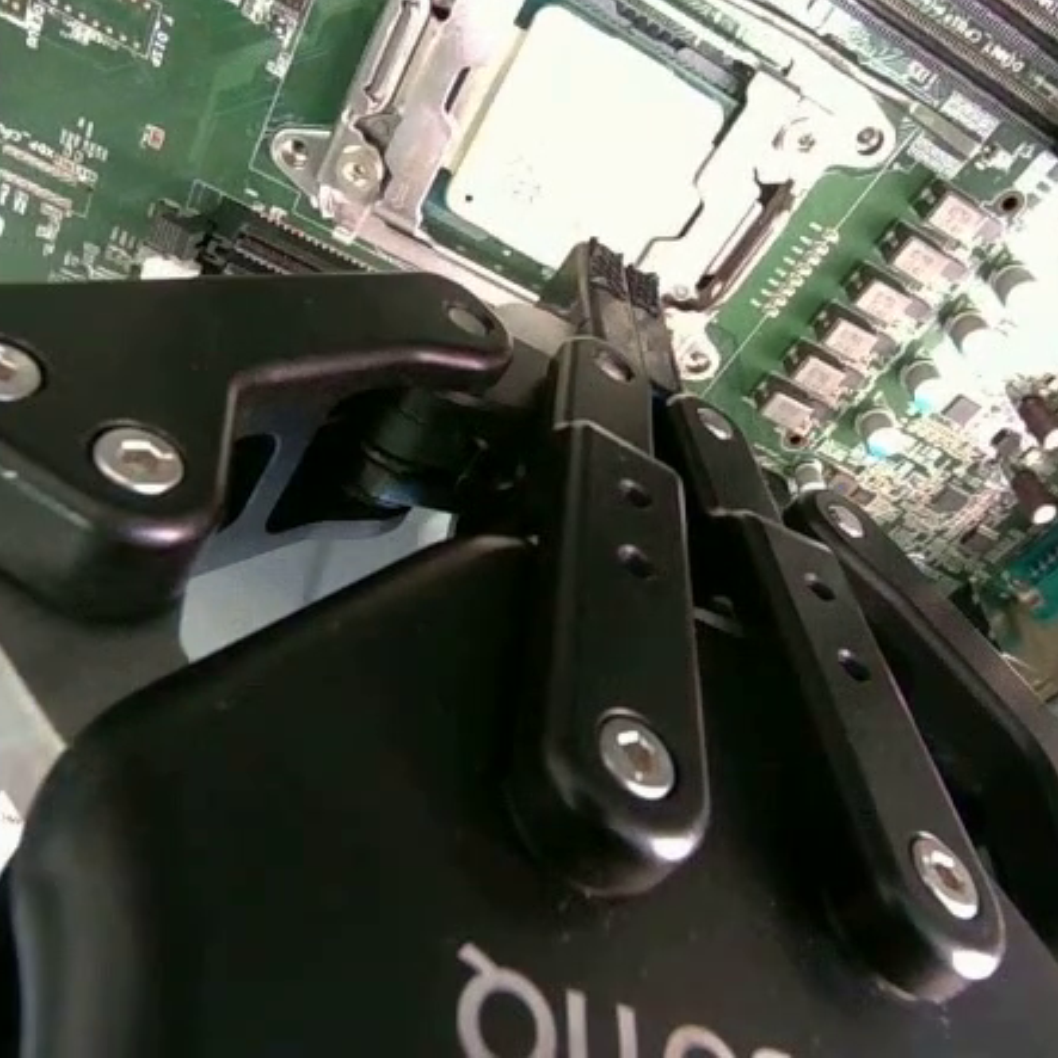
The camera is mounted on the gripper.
- Which way could the metal-framed socket slide in the image and risk hitting the cpu, left or right?
- Right.
- Pushing the cpu over toward the metal-framed socket: left or right, camera view?
- Left.
